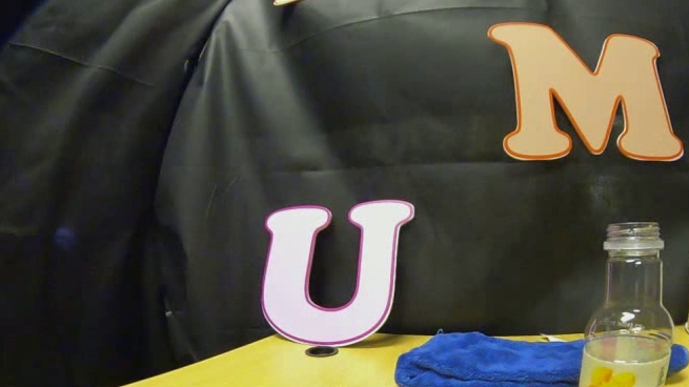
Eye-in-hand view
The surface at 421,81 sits 57.4 cm from the camera.
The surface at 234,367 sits 38.6 cm from the camera.
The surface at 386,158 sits 58.4 cm from the camera.
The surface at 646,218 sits 39.7 cm from the camera.
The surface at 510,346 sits 33.8 cm from the camera.
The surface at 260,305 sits 58.8 cm from the camera.
